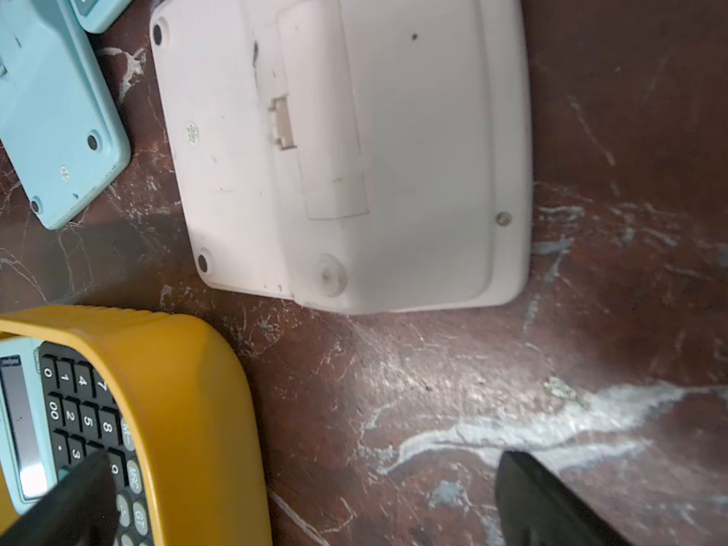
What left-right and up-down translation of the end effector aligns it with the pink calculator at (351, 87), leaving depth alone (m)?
right: 0.012 meters, up: 0.069 meters

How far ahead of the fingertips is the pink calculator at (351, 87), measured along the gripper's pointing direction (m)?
0.056 meters

